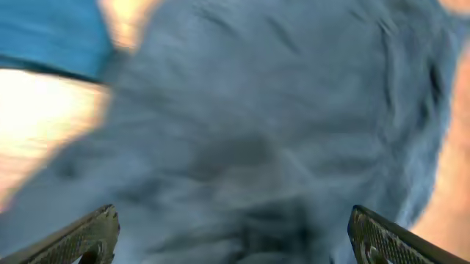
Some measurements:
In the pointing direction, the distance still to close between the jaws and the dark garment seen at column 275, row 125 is 170 millimetres.
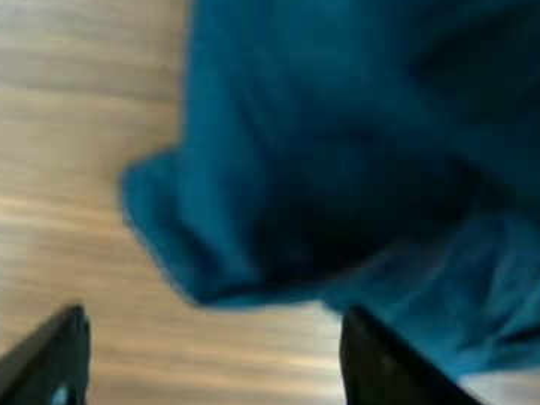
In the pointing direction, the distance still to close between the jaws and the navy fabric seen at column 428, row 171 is 88 millimetres.
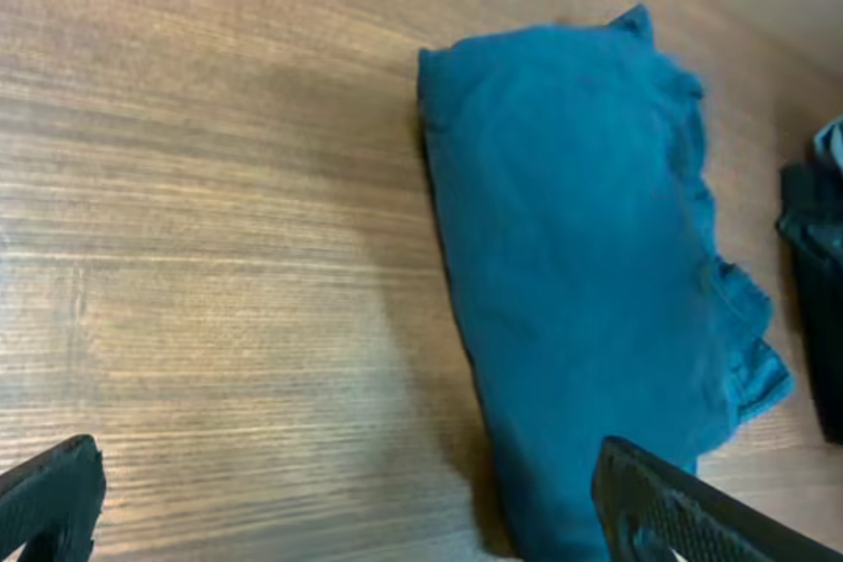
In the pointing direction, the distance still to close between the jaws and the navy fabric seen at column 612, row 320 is 134 millimetres.
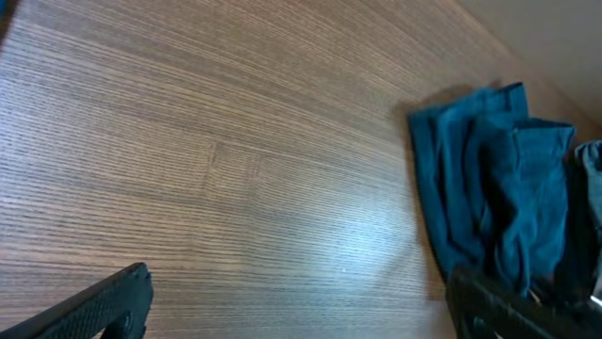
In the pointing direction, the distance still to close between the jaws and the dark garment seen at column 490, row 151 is 276 millimetres.
